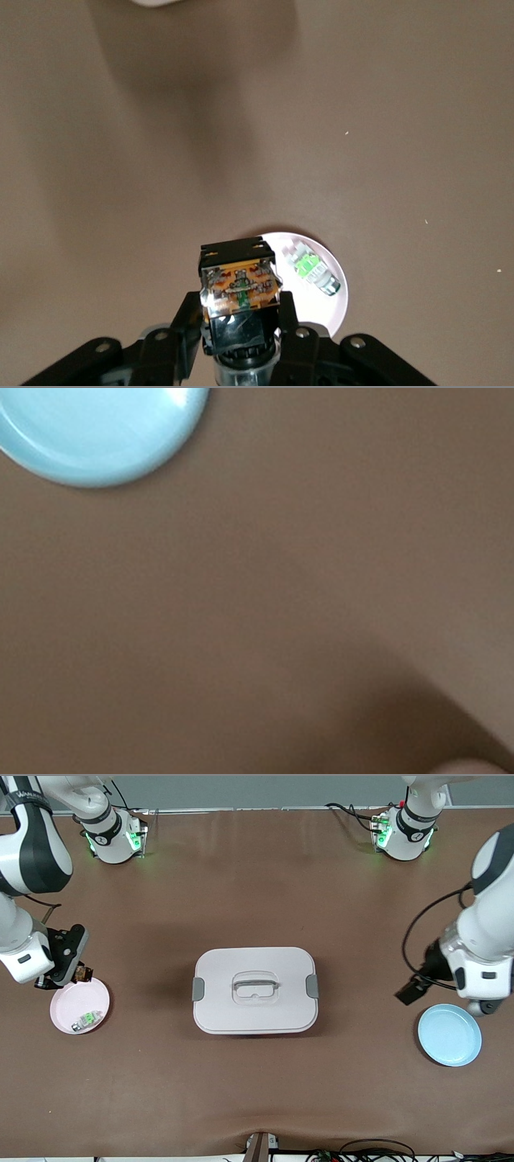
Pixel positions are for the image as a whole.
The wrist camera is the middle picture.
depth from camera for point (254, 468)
Close to 50.6 cm.
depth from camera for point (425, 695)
Close to 52.3 cm.
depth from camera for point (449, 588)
Close to 51.2 cm.
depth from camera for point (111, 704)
Close to 53.0 cm.
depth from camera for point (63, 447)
Close to 49.9 cm.
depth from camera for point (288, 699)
Close to 52.6 cm.
